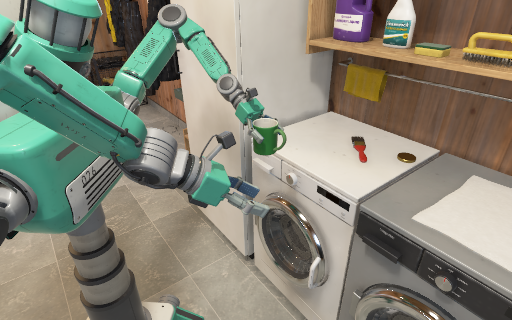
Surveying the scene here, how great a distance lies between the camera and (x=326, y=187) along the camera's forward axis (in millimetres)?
1137

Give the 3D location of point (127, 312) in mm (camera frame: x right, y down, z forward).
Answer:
(-412, 488, 1003)

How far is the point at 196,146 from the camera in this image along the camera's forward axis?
6.323 feet

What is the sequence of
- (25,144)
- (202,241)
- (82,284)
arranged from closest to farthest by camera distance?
(25,144) → (82,284) → (202,241)

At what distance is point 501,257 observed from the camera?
79.8cm

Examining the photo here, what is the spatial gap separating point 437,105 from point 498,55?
15.50 inches

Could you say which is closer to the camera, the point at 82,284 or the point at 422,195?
the point at 82,284

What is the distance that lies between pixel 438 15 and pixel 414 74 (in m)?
0.233

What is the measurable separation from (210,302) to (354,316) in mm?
807

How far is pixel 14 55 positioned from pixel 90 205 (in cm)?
47.0

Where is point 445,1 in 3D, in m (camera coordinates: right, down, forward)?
(0.699, -0.585, 1.156)

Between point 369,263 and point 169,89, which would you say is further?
point 169,89

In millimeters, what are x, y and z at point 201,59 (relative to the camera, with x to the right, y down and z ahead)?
(-181, -333, 1039)

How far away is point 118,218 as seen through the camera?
2272 mm

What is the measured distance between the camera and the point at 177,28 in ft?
3.536

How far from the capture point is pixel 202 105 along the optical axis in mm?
1682

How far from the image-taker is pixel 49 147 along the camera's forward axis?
0.592 metres

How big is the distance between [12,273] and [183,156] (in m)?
1.991

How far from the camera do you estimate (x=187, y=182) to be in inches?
20.10

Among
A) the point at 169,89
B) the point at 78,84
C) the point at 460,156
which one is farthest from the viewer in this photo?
the point at 169,89

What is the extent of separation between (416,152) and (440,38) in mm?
449

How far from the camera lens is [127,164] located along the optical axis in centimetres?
46.4

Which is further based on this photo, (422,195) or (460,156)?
(460,156)
